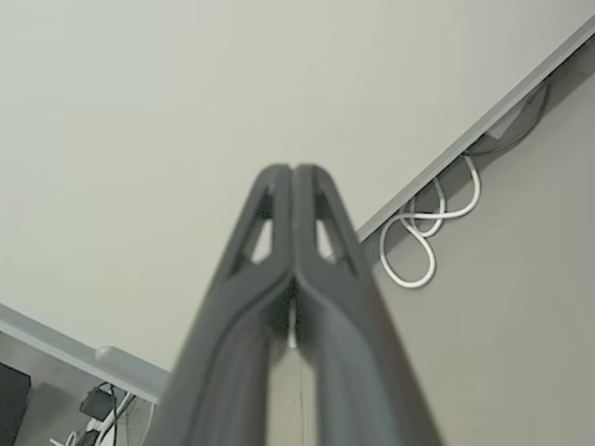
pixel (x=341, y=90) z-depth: 30.6 inches
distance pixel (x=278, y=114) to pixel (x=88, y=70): 9.6 inches
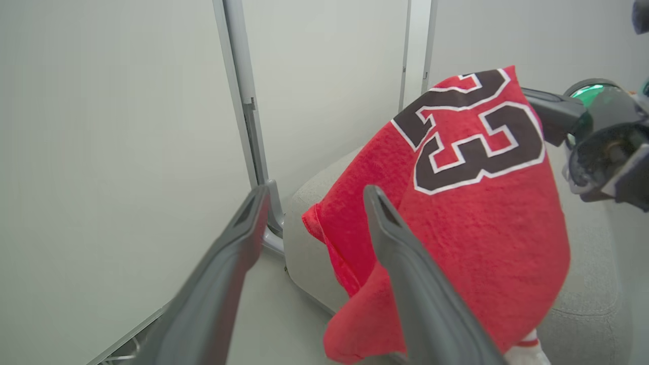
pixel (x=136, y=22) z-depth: 17.2 inches
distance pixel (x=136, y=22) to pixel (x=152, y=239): 17.5 inches
